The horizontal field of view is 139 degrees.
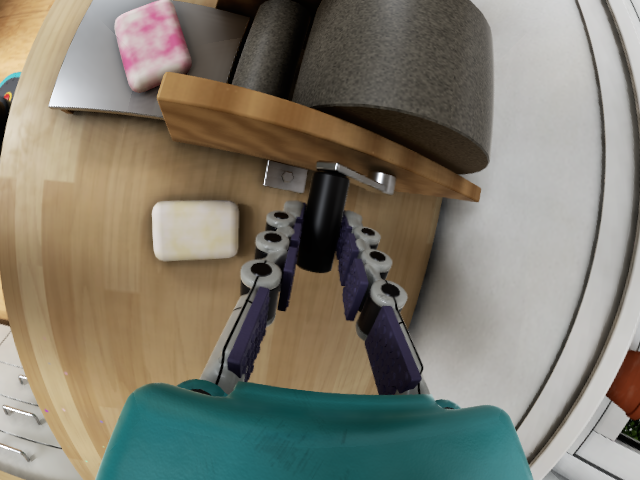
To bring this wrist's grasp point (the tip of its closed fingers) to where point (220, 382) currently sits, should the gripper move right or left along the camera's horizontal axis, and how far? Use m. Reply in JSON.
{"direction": "left", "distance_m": 0.026}

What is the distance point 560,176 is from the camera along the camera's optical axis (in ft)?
0.826

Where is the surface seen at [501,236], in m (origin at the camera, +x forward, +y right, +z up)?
(0.336, 0.275, 0.005)

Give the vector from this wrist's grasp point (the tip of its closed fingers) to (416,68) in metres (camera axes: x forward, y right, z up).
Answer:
(-0.030, 0.054, 0.094)

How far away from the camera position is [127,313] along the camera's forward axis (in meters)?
0.233

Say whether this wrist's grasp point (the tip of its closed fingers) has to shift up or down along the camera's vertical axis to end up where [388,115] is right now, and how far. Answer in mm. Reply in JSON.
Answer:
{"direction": "up", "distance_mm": 68}

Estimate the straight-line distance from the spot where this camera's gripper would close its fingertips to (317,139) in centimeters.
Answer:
5.6

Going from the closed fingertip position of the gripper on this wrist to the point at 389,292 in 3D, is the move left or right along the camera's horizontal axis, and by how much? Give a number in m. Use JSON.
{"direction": "right", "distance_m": 0.026}

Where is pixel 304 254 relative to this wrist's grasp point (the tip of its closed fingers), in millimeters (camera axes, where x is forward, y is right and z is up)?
(-2, -9, -10)

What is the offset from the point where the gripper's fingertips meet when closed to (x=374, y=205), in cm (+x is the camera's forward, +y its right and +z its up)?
(21.0, 7.5, 4.6)

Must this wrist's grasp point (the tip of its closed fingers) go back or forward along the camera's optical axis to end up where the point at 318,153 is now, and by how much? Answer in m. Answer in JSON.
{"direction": "forward", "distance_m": 0.040}

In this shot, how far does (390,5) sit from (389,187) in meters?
0.137

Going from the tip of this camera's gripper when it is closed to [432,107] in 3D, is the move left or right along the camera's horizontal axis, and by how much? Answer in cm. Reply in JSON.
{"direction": "right", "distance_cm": 6.1}

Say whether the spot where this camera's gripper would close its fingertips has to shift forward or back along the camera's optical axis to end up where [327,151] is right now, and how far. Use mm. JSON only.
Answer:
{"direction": "forward", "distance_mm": 26}

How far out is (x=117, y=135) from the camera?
0.194m

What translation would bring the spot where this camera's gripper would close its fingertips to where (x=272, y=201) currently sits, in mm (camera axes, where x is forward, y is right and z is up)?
(140, -53, 41)

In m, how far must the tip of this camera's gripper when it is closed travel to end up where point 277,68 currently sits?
0.141

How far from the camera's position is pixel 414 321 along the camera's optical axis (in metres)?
0.467

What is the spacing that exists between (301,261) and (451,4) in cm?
20.0

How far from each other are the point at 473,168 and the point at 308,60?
0.157 metres
